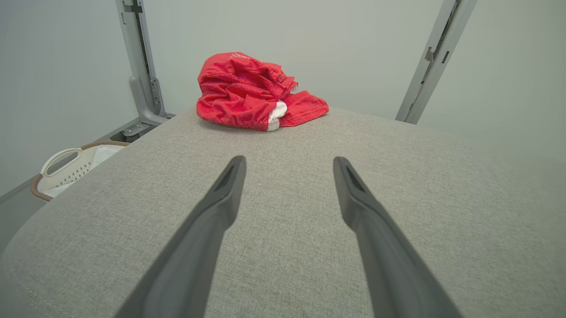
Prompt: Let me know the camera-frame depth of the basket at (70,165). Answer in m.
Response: about 0.595 m

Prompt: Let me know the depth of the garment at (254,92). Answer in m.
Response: about 0.362 m

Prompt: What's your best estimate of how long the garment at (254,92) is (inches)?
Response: about 9.7 in

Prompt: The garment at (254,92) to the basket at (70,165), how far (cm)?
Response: about 63.0 cm

